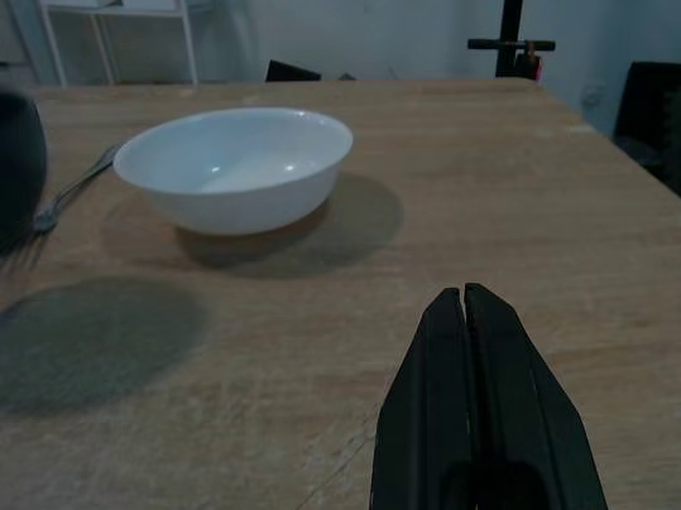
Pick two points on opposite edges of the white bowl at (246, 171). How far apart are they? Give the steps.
Real span ≈ 12.6 cm
Edge pixels: (116, 171), (337, 171)
Span in pixels = 337 - 116 = 221 px
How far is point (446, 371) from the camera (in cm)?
7.8
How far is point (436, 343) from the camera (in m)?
0.083
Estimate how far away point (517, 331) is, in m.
0.087
